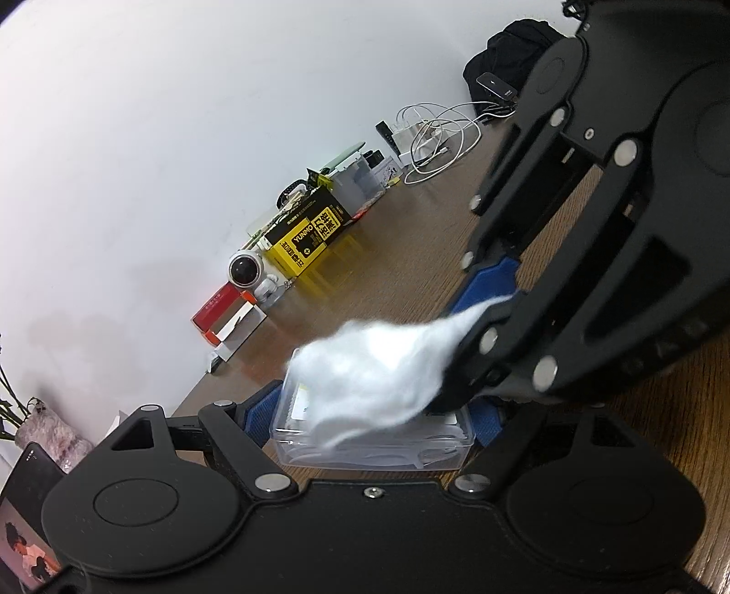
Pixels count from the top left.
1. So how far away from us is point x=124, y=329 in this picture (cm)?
56.8cm
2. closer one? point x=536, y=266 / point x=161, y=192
point x=536, y=266
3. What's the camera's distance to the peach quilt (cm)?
peach quilt not found
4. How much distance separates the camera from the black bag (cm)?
98.6cm
